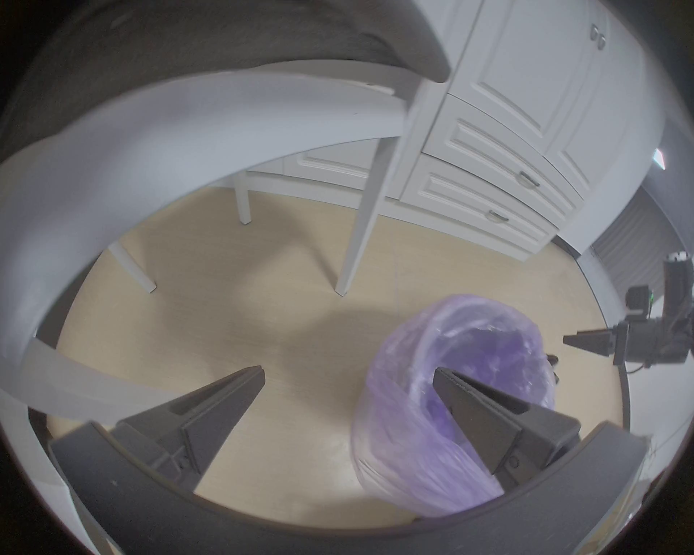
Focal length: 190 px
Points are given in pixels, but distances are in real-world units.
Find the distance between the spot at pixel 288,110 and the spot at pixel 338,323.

Somewhere around 38.5 cm.

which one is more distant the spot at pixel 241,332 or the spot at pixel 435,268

Farther: the spot at pixel 435,268

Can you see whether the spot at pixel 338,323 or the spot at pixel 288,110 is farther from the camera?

The spot at pixel 338,323 is further away.

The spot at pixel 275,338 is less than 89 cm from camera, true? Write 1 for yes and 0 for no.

1

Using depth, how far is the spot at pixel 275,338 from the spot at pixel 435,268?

Around 50.7 cm.

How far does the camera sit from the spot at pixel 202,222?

49.2 cm from the camera.

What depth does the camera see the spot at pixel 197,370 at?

Roughly 28.3 cm.

